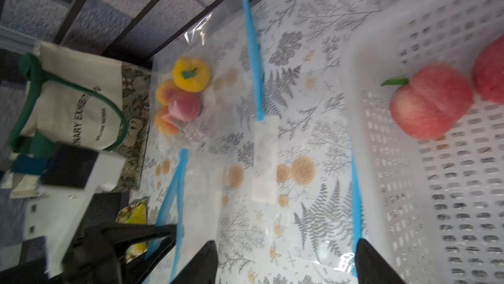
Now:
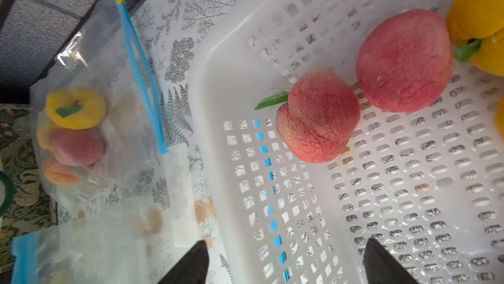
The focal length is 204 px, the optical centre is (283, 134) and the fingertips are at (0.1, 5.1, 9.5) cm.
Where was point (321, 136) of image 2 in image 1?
[441, 111]
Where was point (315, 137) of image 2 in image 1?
[436, 111]
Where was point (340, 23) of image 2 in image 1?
[457, 32]
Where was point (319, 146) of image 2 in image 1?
[437, 120]
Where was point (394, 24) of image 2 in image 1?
out of view
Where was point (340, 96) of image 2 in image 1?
[463, 83]
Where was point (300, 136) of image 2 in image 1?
[420, 110]
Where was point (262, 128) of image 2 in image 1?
[380, 102]
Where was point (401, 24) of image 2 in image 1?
out of view
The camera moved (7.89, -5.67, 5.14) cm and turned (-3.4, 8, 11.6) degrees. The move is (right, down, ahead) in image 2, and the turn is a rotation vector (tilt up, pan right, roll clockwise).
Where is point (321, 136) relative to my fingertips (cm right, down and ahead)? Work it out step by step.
Match in image 1: (441, 111)
Lens distortion: small
Without the rotation = (441, 111) rotated by (3.4, -8, -11.6) degrees = (393, 75)
Disparity in x = 393 − 321 = 72 px
Pixels from centre = 393 − 283 = 110 px
Depth = (focal length × move right − pixels from centre × move ahead) / disparity = (204 × 7.89 − 110 × 5.14) / 72 = (1609.56 − 565.4) / 72 = 1044.16 / 72 = 14.5 cm
Right of the camera = (x − centre x) × depth / focal length = (321 − 283) × 14.5 / 204 = 2.7 cm
Down from the camera = (y − centre y) × depth / focal length = (136 − 134) × 14.5 / 204 = 0.1 cm
From the fingertips = (right, down, depth) − fingertips = (2.7, 0.1, 14.5) − (0.1, 5.1, 9.5) = (2.6, -5.0, 5.0) cm
If I closed now, would that point be between the fingertips? no
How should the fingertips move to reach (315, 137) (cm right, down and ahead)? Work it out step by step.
Match in image 1: (436, 111)
Lens distortion: small
Without the rotation = (436, 111) rotated by (3.4, -8, -11.6) degrees = (389, 76)
Disparity in x = 389 − 315 = 74 px
Pixels from centre = 389 − 283 = 106 px
Depth = (focal length × move right − pixels from centre × move ahead) / disparity = (204 × 7.89 − 106 × 5.14) / 74 = (1609.56 − 544.84) / 74 = 1064.72 / 74 = 14.4 cm
Right of the camera = (x − centre x) × depth / focal length = (315 − 283) × 14.4 / 204 = 2.3 cm
Down from the camera = (y − centre y) × depth / focal length = (137 − 134) × 14.4 / 204 = 0.2 cm
From the fingertips = (right, down, depth) − fingertips = (2.3, 0.2, 14.4) − (0.1, 5.1, 9.5) = (2.2, -4.9, 4.9) cm
If I closed now, would that point be between the fingertips? no
